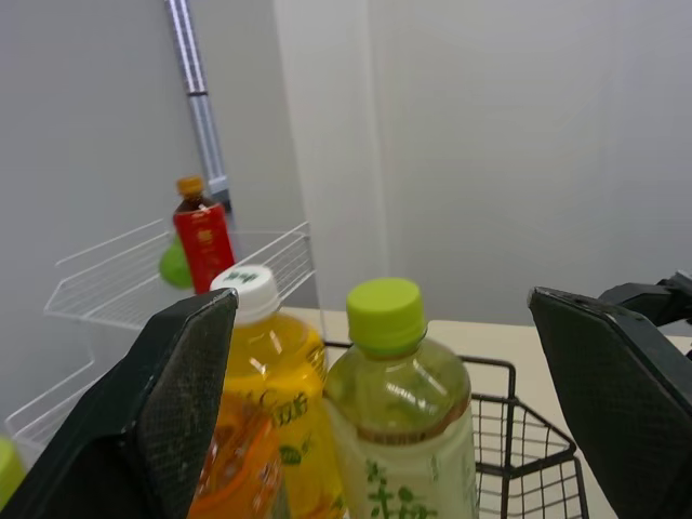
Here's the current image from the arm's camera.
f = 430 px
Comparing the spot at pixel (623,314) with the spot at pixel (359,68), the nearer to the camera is the spot at pixel (623,314).
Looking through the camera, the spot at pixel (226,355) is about 9.2 cm away.
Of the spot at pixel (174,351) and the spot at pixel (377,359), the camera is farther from the spot at pixel (377,359).
